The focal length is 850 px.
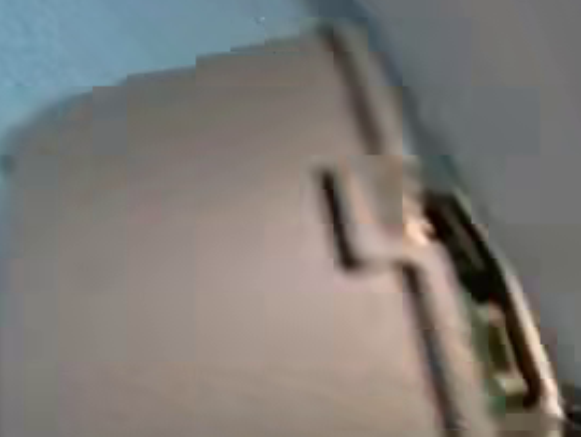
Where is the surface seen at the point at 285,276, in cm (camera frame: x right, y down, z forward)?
(0.0, 0.5, 6.7)

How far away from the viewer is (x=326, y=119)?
76 millimetres

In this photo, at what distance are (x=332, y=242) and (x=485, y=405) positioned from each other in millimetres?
17

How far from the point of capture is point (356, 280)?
0.218 feet

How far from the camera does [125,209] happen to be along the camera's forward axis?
7.1 cm

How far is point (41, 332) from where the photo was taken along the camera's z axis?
2.57 inches

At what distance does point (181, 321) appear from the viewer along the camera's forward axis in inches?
2.56

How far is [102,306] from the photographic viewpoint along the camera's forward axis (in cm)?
6.6

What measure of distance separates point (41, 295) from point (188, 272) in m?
0.012

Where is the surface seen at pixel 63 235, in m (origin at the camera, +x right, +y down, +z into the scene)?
(-0.019, 0.001, 0.070)

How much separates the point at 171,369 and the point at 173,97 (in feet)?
0.093

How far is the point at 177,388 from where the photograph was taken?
63 millimetres

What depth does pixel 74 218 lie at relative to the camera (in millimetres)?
71

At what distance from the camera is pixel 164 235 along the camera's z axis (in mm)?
69

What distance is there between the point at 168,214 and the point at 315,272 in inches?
0.51

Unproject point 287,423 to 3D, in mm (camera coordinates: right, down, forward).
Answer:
(0, 15, 62)
